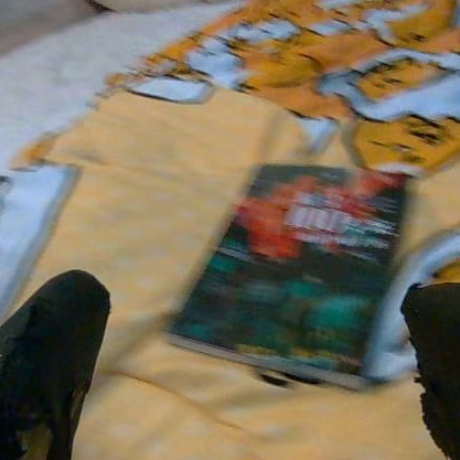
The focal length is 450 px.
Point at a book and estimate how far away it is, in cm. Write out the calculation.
Position in the image: (302, 271)
Edge pixels: (216, 246), (388, 285)
Size in pixels = √((388 - 216)² + (285 - 246)²) = 176 px
Real size ≈ 13.4 cm
Depth = focal length × real size / size in pixels = 450 × 13.4 / 176 = 34.3 cm
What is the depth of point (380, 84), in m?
0.567
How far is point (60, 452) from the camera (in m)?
0.073
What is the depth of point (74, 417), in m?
0.082
